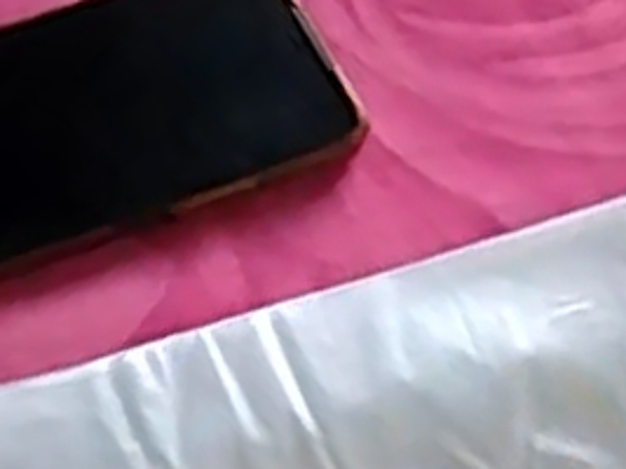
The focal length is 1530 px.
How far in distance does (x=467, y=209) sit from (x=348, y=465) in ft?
0.293

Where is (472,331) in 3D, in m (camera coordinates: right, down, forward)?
(0.039, 0.024, 0.403)

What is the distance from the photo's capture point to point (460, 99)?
45.8cm

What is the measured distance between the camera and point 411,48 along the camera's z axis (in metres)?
0.467

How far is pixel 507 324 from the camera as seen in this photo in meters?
0.406

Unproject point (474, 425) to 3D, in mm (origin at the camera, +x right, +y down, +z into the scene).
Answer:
(39, 47, 394)

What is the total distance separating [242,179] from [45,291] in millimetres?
64

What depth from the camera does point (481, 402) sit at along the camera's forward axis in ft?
1.303

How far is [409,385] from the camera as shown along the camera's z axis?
39.6cm

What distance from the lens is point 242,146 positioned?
427 mm

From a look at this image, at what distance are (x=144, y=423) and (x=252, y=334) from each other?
0.038 metres

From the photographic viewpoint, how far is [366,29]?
466 mm

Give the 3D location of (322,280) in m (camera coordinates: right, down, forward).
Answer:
(0.002, 0.012, 0.423)

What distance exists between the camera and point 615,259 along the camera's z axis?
0.420 meters

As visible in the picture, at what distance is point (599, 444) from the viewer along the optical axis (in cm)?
39.7
